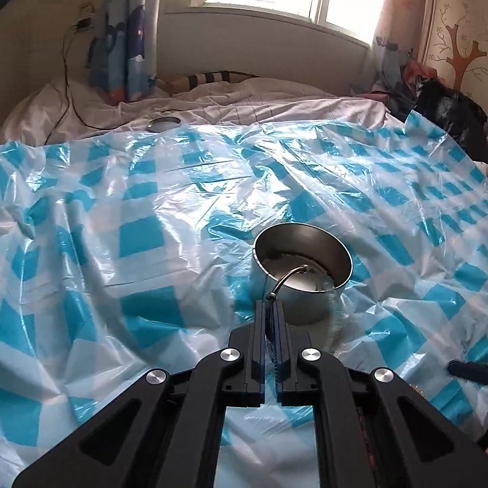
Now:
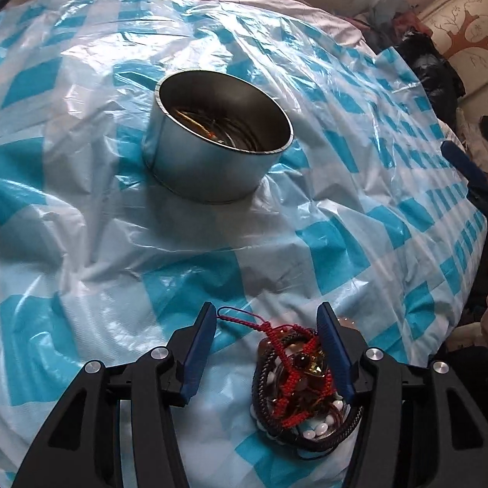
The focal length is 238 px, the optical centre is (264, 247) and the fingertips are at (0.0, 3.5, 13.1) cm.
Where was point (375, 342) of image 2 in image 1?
[438, 397]
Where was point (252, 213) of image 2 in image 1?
[333, 326]
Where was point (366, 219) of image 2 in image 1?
[422, 303]
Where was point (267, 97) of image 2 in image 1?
[327, 237]
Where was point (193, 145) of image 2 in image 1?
[288, 294]
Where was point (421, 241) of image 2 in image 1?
[477, 301]
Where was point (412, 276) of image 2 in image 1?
[471, 335]
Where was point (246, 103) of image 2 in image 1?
[313, 243]
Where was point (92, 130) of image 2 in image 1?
[209, 280]
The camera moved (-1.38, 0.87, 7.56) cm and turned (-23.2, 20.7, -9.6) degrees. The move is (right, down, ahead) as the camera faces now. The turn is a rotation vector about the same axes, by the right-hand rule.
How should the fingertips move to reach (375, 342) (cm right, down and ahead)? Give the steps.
Match in image 1: (438, 397)
Lens distortion: too large to triangulate
Depth ≈ 16.7 cm
Right of the camera ≈ 9.0 cm
Down from the camera ≈ 7.7 cm
Offset = (right, down, depth) − fingertips = (9.0, 7.7, 16.7) − (0.0, 3.5, 13.1) = (9.0, 4.2, 3.6) cm
Between the fingers? no
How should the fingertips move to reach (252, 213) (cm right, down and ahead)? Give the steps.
Match in image 1: (333, 326)
Lens distortion: too large to triangulate
Depth ≈ 16.6 cm
Right of the camera = (x − centre x) × depth ÷ focal length = (252 − 264) × 16.6 ÷ 238 = -0.8 cm
Down from the camera = (y − centre y) × depth ÷ focal length = (213 − 247) × 16.6 ÷ 238 = -2.4 cm
Offset = (right, down, depth) − fingertips = (-0.8, -2.4, 16.6) − (0.0, 3.5, 13.1) = (-0.8, -5.9, 3.5) cm
Between the fingers? no
